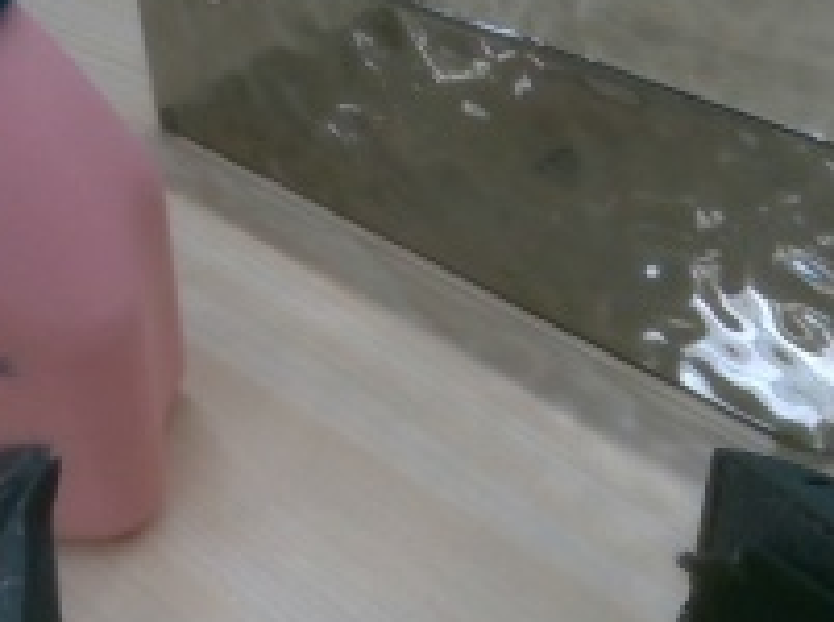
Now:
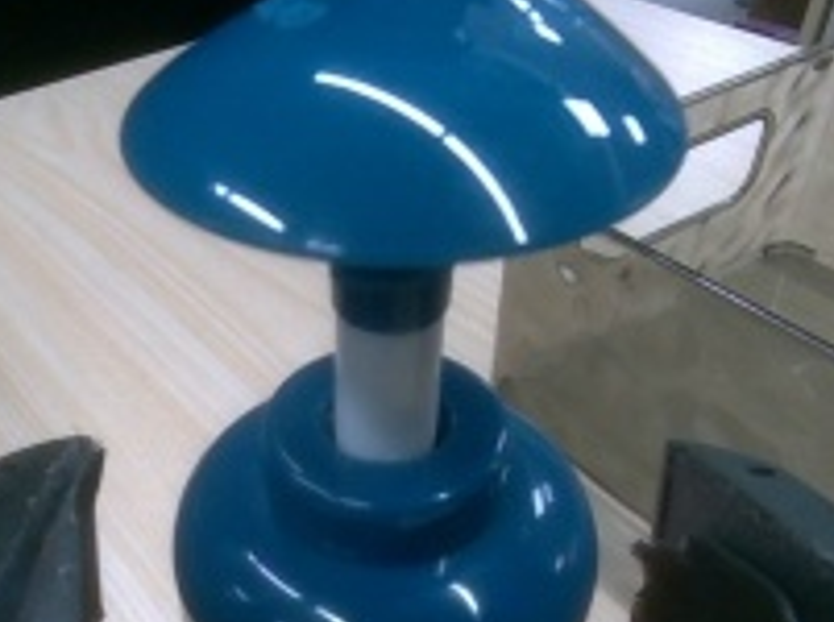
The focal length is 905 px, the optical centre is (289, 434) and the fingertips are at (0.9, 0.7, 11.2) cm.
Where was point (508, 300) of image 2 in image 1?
[149, 30]
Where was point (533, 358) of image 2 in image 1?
[192, 83]
